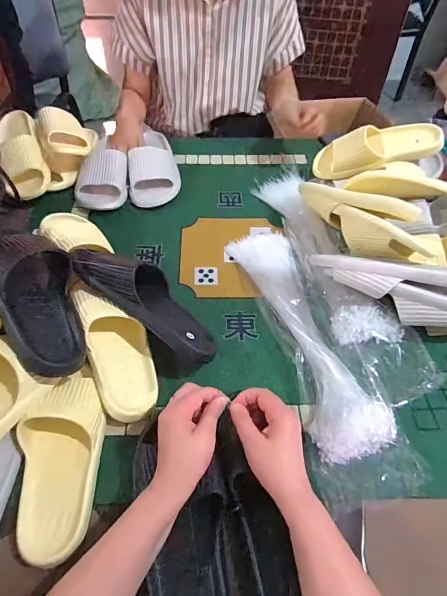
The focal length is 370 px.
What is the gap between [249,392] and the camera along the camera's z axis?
0.455 metres

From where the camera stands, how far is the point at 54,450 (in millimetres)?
461

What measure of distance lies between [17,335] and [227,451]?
301 mm

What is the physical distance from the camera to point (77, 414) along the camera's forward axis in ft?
1.615

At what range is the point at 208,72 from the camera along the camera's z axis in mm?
975

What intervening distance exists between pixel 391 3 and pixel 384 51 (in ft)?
0.720

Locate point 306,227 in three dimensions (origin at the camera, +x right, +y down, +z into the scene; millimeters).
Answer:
(174, -149, 772)

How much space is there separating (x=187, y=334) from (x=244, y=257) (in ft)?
0.740

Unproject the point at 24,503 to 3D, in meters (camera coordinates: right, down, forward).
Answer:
(-0.233, 0.240, 0.436)

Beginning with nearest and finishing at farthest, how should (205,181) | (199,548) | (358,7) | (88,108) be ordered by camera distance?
(199,548)
(205,181)
(358,7)
(88,108)

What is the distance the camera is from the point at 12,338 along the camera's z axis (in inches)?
18.57

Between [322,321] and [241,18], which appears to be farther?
[241,18]

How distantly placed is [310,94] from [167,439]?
255.9cm

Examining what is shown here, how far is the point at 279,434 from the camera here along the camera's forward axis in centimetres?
41.9

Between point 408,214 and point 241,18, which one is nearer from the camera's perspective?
point 408,214

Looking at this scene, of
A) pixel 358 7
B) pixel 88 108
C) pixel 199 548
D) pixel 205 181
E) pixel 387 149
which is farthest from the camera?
pixel 88 108

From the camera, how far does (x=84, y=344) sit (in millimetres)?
513

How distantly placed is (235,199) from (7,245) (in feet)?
1.649

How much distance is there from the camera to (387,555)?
1.469 ft

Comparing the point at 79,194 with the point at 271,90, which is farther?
the point at 271,90

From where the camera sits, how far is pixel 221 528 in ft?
1.395

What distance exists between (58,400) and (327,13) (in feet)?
8.305

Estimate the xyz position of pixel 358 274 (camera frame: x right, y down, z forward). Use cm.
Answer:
(22.0, -3.8, 60.4)
